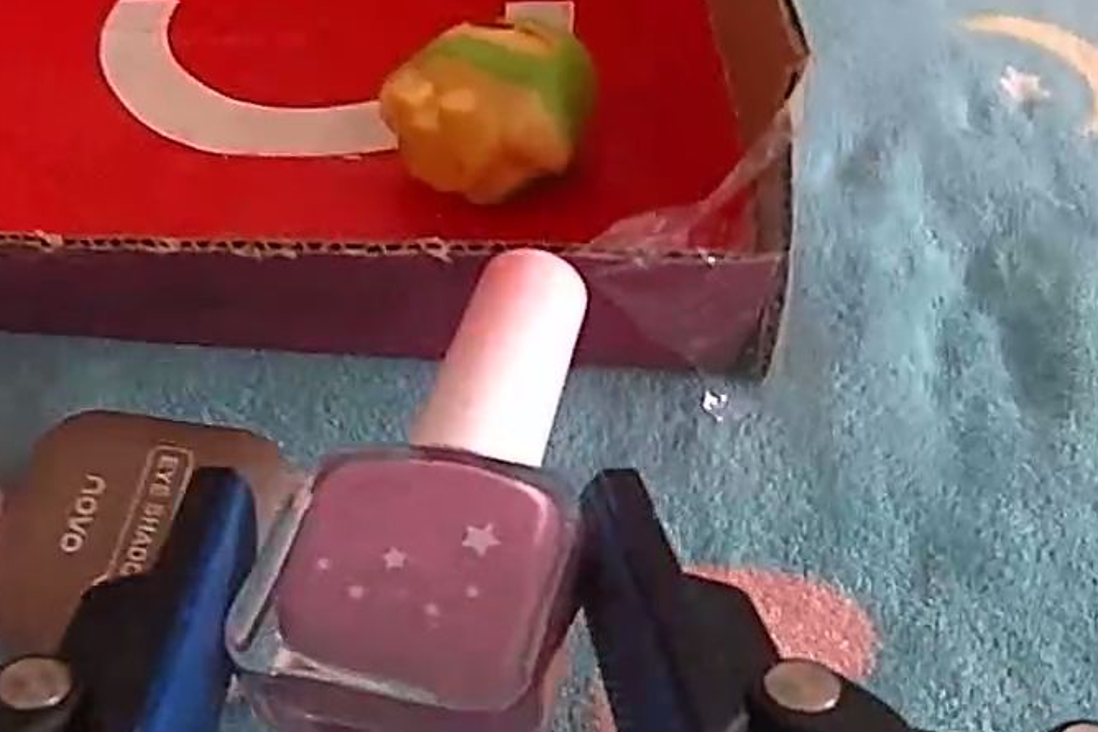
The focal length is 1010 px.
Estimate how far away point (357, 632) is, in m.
0.102
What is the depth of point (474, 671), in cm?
9.8
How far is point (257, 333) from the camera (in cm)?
18.9
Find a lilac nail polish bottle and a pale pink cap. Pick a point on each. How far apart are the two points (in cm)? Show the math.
Lilac nail polish bottle: at (405, 609), depth ≈ 10.3 cm
Pale pink cap: at (495, 393), depth ≈ 12.7 cm
Gap across the image ≈ 2.3 cm
Depth gap = 12.7 - 10.3 = 2.4 cm
Straight-line distance = √(gap across the image² + depth gap²) = √(2.3² + 2.4²) = 3.3 cm
